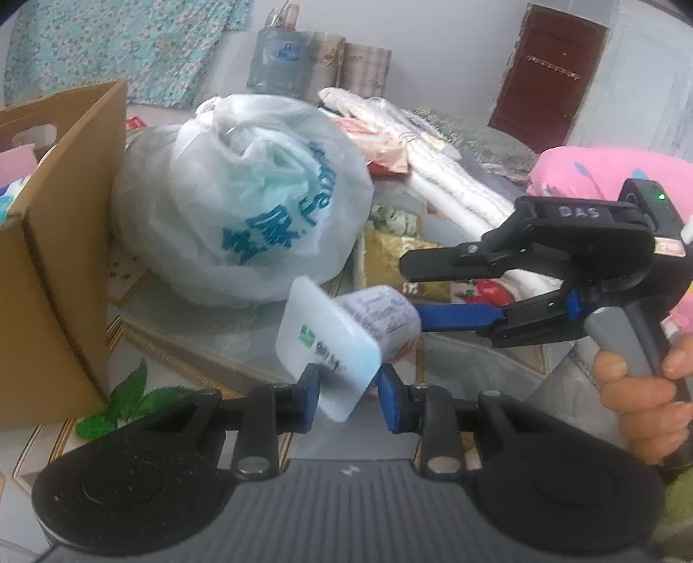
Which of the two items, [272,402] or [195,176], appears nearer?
[272,402]

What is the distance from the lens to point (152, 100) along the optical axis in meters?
1.274

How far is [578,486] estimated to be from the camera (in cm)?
4.6

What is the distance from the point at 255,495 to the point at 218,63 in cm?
197.3

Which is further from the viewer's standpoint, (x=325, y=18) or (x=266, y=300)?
(x=325, y=18)

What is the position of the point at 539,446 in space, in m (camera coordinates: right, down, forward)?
(0.045, 0.035, 0.061)

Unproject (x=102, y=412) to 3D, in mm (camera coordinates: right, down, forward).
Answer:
(-131, 60, 128)

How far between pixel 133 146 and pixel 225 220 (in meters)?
0.123

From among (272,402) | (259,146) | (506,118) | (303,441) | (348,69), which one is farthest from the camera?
(506,118)

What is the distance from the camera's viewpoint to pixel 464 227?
1.305 ft

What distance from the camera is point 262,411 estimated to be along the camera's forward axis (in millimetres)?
84

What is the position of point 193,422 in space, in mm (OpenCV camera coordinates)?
(-40, 32, 74)

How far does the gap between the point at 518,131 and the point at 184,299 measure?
3032 millimetres

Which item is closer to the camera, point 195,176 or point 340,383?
point 340,383

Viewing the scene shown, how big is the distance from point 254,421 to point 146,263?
17.8cm

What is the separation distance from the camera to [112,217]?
206mm

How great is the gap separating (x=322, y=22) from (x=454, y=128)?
139.9 centimetres

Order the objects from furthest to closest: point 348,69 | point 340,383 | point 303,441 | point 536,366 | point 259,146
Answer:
1. point 348,69
2. point 536,366
3. point 259,146
4. point 303,441
5. point 340,383

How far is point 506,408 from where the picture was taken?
8.3 cm

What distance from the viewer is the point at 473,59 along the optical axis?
1946 mm

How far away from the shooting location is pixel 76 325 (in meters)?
0.102

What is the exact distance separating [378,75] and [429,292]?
1.936m

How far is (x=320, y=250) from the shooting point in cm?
20.3
